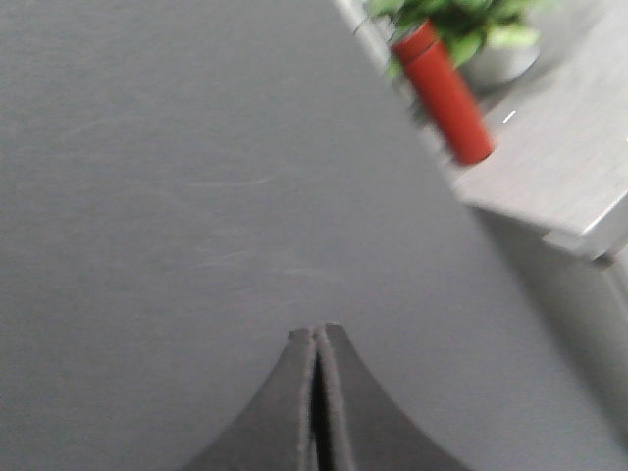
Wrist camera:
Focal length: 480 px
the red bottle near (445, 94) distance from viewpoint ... 677 mm
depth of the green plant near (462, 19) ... 769 mm
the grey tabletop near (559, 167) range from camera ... 604 mm
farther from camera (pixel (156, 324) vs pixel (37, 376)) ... pixel (156, 324)
